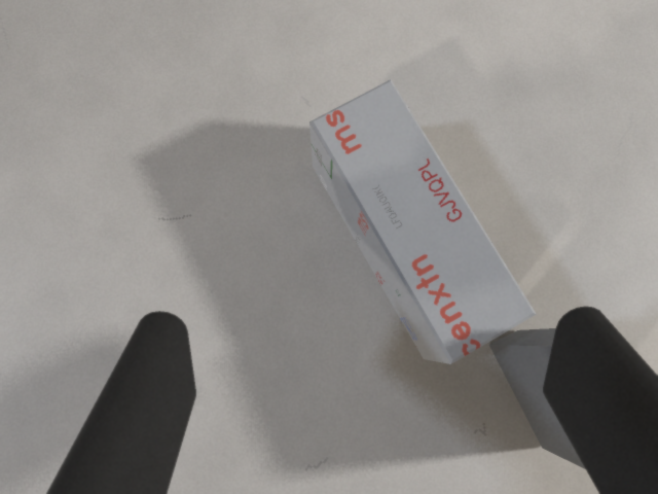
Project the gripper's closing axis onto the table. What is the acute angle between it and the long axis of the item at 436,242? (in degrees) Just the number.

62

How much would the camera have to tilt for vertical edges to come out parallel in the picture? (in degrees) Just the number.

80

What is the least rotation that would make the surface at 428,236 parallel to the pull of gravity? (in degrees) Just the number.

90

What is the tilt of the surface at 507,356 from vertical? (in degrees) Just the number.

0

